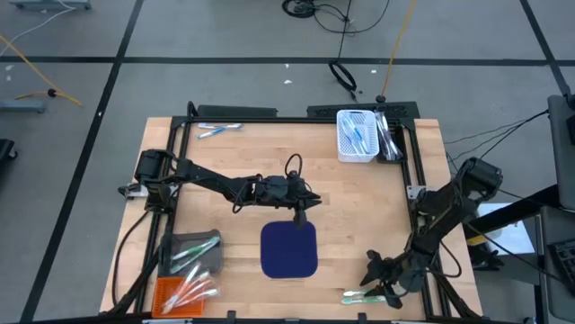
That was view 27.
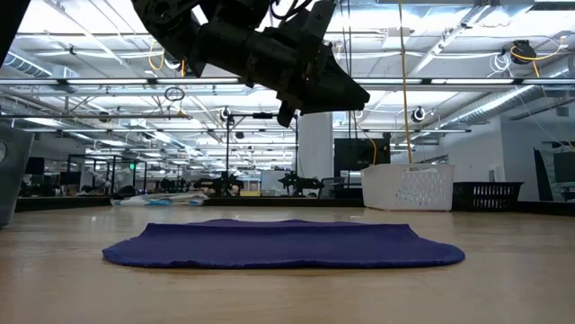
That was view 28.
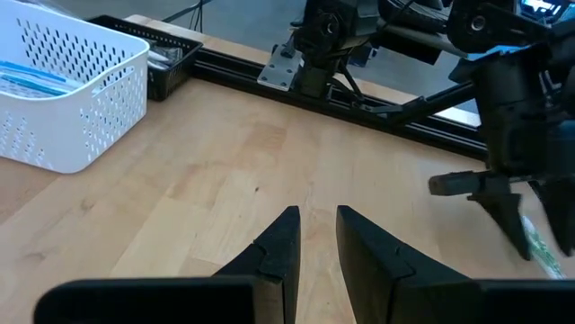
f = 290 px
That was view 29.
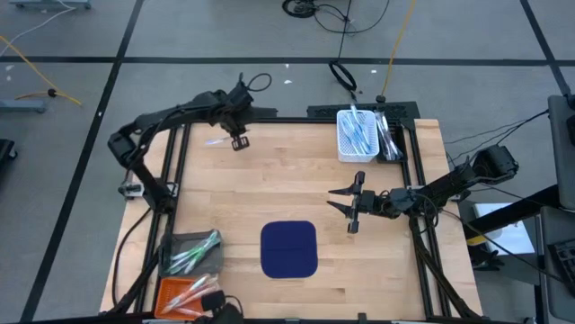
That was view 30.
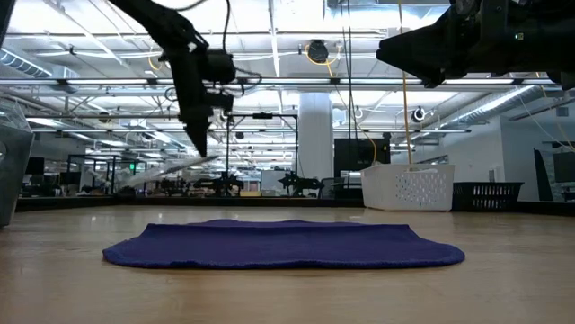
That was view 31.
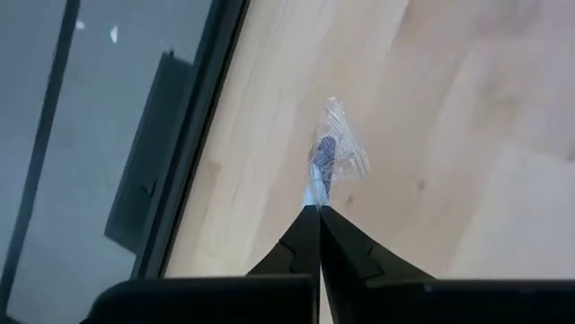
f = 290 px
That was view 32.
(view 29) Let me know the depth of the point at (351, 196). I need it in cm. 32.7 cm
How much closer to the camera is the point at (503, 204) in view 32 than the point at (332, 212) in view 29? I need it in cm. 10.5 cm
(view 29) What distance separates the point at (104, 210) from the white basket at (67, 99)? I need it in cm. 9.4 cm
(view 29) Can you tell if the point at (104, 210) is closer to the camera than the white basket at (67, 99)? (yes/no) no
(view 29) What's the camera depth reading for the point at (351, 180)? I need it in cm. 34.8 cm
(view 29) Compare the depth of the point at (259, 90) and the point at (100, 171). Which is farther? the point at (259, 90)
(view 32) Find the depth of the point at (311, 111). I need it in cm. 21.9 cm
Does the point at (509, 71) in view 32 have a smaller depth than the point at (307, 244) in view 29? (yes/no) yes
